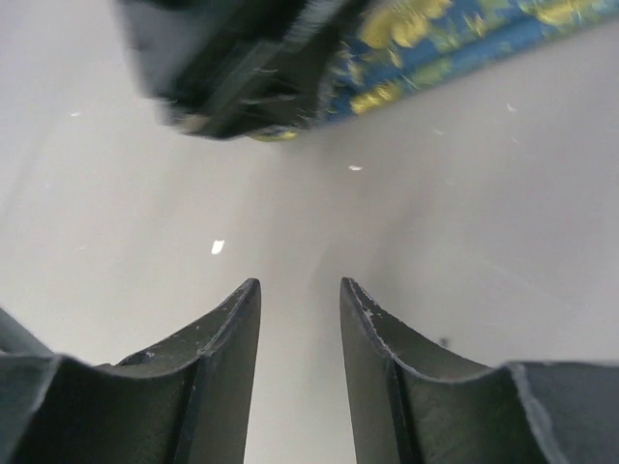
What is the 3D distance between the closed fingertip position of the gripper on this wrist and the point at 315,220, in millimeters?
62

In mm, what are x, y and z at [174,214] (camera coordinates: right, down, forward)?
(-81, -13, 227)

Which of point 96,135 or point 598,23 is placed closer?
point 598,23

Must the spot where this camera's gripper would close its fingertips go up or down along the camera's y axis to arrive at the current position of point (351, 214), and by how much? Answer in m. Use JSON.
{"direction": "up", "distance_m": 0.031}

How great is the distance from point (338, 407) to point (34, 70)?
1.005ft

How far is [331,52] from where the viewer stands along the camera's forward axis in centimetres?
13.7

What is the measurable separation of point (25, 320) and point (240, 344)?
23.5 cm

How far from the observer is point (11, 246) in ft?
0.860

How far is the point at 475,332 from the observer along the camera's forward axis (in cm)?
17.8

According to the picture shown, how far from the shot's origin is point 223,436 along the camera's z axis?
0.080m

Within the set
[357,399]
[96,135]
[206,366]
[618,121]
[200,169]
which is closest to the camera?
[206,366]

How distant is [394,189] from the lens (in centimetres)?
19.4

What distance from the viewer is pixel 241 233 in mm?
215

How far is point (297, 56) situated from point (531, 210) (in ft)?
0.418

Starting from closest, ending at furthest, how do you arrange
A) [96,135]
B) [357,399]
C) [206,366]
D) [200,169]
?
[206,366]
[357,399]
[200,169]
[96,135]

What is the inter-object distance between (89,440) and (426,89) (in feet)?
0.655

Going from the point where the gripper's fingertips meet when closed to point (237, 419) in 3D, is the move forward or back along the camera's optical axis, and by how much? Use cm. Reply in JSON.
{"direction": "back", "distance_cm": 5.3}

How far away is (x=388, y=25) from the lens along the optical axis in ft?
0.616

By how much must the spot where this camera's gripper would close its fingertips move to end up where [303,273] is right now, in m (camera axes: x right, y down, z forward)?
(0.000, 0.000, 0.054)

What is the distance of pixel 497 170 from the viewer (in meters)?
0.181

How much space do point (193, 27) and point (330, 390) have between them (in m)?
0.171

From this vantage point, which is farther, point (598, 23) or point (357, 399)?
point (598, 23)

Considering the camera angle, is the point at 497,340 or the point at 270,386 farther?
the point at 270,386

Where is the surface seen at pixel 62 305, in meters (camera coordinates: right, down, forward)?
(-0.162, 0.046, 0.246)

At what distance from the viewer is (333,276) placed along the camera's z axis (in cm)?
19.9

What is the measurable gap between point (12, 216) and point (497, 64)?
32.0 cm

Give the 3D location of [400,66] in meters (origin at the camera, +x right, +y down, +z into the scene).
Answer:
(0.045, -0.084, 0.187)
